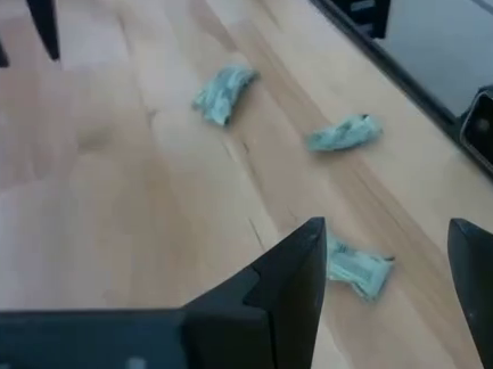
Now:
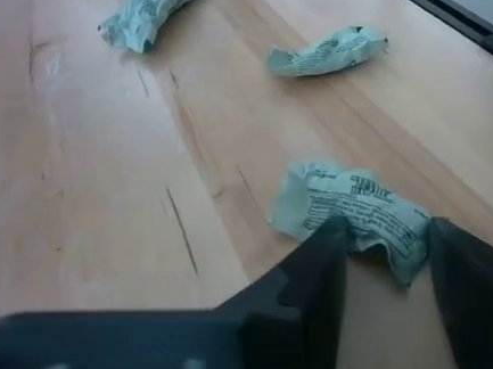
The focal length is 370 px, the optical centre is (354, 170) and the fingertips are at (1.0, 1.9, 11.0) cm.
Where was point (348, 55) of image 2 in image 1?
[357, 137]
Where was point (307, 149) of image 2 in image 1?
[331, 203]
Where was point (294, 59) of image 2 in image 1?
[322, 139]
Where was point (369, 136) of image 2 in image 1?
[368, 195]
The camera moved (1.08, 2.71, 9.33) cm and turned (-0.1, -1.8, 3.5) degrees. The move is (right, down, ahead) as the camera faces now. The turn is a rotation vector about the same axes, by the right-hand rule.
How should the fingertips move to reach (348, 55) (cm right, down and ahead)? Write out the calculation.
Match in image 1: (357, 137)
Lens distortion: small
With the camera's turn undone = (357, 137) rotated by (0.1, 1.8, -3.5) degrees = (367, 136)
Disparity in y = 136 - 55 = 81 px
Pixels from centre = 136 - 170 = -34 px
Depth = (focal length * move down - pixels from centre * move ahead) / disparity = (370 * 2.71 - (-34) * 9.33) / 81 = (1002.7 - (-317.22)) / 81 = 1319.92 / 81 = 16.3 cm
Right of the camera = (x - centre x) * depth / focal length = (348 - 354) * 16.3 / 370 = -0.3 cm
Down from the camera = (y - centre y) * depth / focal length = (55 - 170) * 16.3 / 370 = -5.1 cm
Offset = (right, down, depth) - fingertips = (-0.3, -5.1, 16.3) - (1.0, 1.9, 11.0) = (-1.3, -7.0, 5.3) cm
Would the fingertips close on that exact spot? no
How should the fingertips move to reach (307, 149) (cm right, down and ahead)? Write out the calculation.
Match in image 1: (331, 203)
Lens distortion: small
With the camera's turn undone = (331, 203) rotated by (0.1, 1.8, -3.5) degrees = (345, 203)
Disparity in y = 203 - 149 = 54 px
Pixels from centre = 203 - 170 = 33 px
Depth = (focal length * move down - pixels from centre * move ahead) / disparity = (370 * 2.71 - 33 * 9.33) / 54 = (1002.7 - 307.89) / 54 = 694.81 / 54 = 12.9 cm
Right of the camera = (x - centre x) * depth / focal length = (307 - 354) * 12.9 / 370 = -1.6 cm
Down from the camera = (y - centre y) * depth / focal length = (149 - 170) * 12.9 / 370 = -0.7 cm
Offset = (right, down, depth) - fingertips = (-1.6, -0.7, 12.9) - (1.0, 1.9, 11.0) = (-2.6, -2.6, 1.9) cm
Would the fingertips close on that exact spot? no
